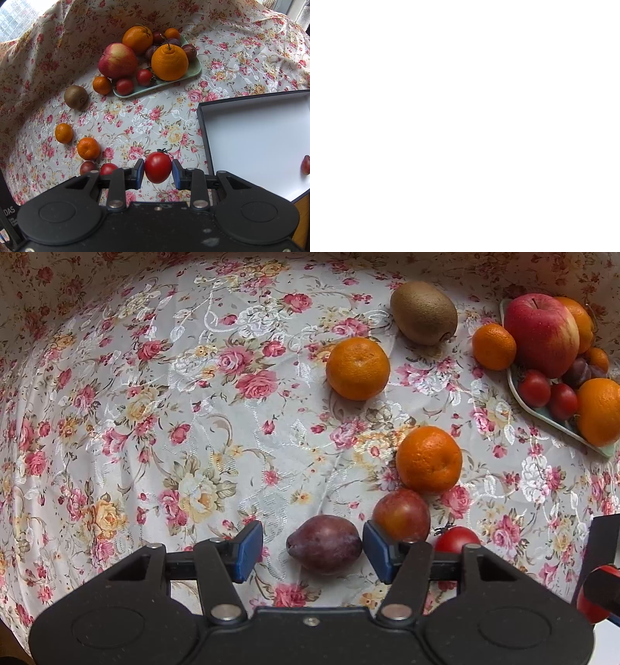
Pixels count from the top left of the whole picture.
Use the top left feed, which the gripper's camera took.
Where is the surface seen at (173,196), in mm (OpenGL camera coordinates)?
(23, -115, -220)

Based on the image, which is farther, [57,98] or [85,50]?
[57,98]

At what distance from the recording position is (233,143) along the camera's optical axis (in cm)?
22.7

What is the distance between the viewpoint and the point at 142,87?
0.919 feet

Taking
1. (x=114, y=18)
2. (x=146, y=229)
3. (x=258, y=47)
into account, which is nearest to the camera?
(x=146, y=229)

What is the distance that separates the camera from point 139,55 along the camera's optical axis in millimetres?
288

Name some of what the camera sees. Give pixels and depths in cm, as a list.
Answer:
- red tomato (158,167): 12.8 cm

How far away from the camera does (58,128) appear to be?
0.801 feet

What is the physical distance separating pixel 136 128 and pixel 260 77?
29.3 centimetres

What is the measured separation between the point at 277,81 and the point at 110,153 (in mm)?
399

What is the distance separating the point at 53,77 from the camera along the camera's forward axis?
0.960ft

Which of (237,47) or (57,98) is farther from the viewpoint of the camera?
(57,98)

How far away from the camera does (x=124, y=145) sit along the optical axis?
254 millimetres

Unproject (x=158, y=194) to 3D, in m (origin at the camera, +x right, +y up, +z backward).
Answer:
(-0.001, -0.112, -0.224)

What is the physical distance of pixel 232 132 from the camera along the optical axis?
23.2 centimetres

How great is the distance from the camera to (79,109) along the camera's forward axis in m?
0.289

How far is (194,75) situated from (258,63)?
17.8 cm

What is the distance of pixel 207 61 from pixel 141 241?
1.066ft
